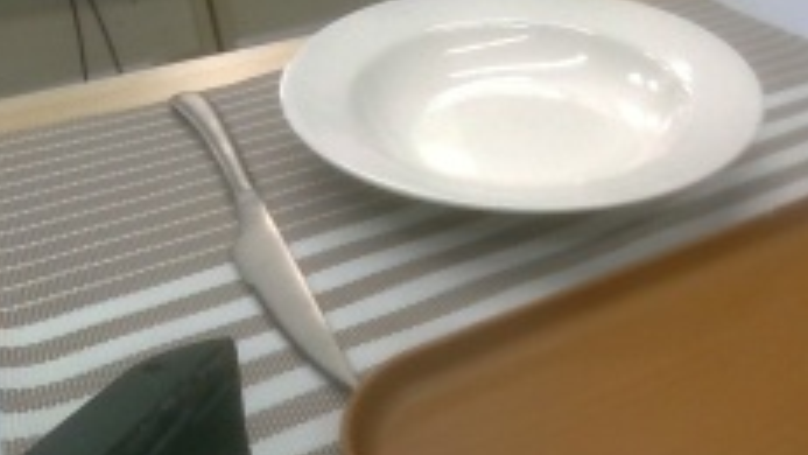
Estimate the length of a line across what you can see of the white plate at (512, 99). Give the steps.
Actual size: about 20.4 cm
Edge pixels: (285, 99), (760, 99)
Size in the image = 760 - 285 = 475 px
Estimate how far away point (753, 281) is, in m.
0.28
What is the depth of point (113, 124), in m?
0.37
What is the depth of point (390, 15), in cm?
38.8
